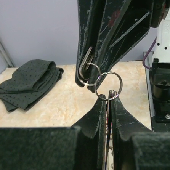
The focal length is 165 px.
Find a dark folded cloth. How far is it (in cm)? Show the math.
Position in the image: (27, 84)
Endpoints: (4, 104), (55, 63)
Size in the image = √((55 − 4)² + (104 − 63)²) = 65 px
Actual size ≈ 24.9 cm
Depth = focal length × actual size / size in the image = 165 × 24.9 / 65 = 63.2 cm
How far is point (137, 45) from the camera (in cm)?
76.8
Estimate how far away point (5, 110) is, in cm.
59.7
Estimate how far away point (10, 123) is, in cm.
54.6
